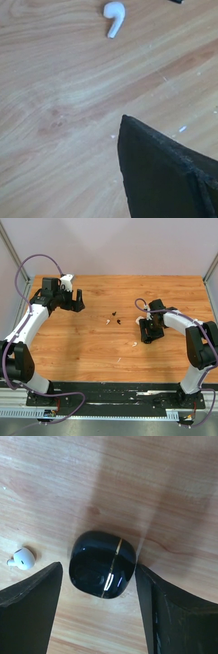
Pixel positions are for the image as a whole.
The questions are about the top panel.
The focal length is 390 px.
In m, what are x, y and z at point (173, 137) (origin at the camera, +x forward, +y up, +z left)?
(0.388, -0.026, -0.056)

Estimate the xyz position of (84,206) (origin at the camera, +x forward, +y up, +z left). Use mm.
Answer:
(353, -86, 23)

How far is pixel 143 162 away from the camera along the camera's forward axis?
0.430 feet

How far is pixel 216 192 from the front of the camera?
0.10m

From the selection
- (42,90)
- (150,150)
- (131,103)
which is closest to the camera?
(150,150)

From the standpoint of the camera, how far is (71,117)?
1.120 feet

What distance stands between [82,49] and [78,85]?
0.106 ft

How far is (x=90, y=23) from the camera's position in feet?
1.12

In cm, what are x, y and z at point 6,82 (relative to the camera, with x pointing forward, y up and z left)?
(31.3, 2.2, 8.4)

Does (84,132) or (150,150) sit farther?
(84,132)

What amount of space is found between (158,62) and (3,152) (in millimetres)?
163

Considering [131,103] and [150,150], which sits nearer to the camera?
[150,150]

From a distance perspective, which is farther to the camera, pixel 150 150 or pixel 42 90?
pixel 42 90

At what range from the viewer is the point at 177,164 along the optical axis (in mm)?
113

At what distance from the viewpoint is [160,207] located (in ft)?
0.39

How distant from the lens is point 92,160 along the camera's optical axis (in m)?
0.35

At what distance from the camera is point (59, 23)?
33.0cm

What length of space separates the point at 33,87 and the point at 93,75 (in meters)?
0.06

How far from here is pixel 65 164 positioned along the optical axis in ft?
1.12

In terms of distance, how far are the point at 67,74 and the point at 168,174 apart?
0.771 feet

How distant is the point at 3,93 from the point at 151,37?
0.15 m

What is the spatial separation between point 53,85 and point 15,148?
0.204ft

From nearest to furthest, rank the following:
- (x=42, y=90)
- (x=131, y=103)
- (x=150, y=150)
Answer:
(x=150, y=150), (x=42, y=90), (x=131, y=103)
